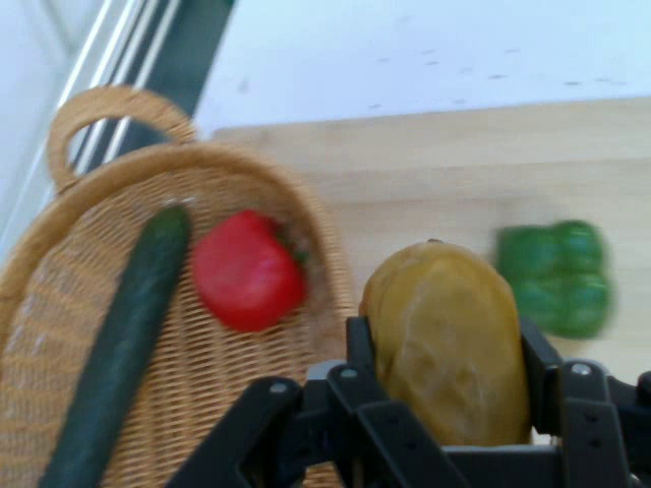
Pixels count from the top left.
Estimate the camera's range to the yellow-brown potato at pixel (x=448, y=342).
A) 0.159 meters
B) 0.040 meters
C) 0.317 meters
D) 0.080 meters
A)
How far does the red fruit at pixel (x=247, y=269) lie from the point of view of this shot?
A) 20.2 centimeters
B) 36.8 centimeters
B)
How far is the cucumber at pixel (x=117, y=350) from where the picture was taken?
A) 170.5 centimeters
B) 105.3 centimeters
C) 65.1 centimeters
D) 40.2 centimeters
D)
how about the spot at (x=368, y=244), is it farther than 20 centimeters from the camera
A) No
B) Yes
B)
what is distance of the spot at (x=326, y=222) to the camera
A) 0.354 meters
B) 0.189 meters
A)
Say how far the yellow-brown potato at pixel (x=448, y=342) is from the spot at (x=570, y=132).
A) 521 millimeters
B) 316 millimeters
B)
